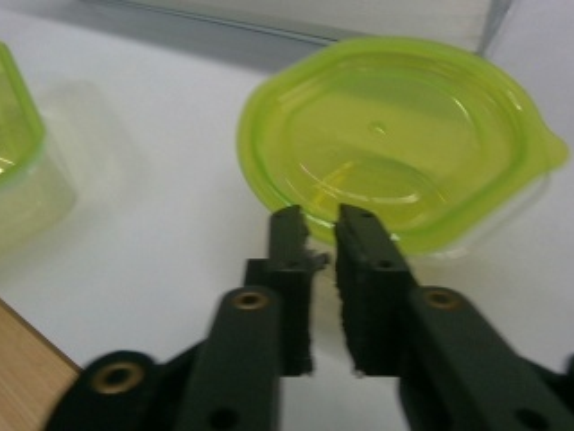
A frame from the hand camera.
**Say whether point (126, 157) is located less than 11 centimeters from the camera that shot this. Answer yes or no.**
no

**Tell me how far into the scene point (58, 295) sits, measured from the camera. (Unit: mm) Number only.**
203

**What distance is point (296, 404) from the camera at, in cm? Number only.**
15.5

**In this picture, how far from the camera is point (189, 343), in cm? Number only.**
17.6

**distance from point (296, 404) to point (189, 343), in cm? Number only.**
5.5

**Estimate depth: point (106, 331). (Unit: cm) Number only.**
18.6

